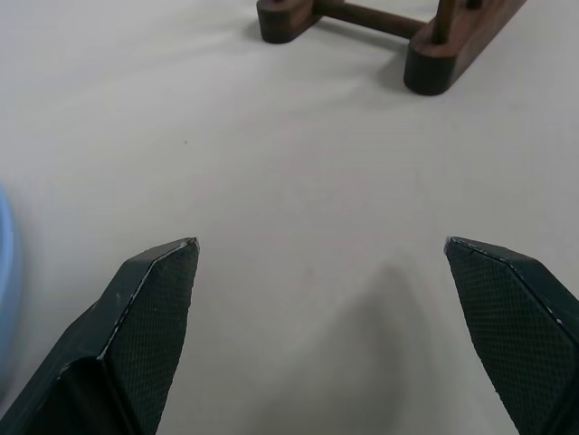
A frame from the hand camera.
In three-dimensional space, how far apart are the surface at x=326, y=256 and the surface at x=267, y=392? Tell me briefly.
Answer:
~4.7 centimetres
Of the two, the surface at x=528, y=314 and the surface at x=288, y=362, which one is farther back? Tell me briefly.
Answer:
The surface at x=288, y=362 is deeper.
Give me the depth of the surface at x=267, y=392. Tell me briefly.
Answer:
Somewhere near 9.8 centimetres.
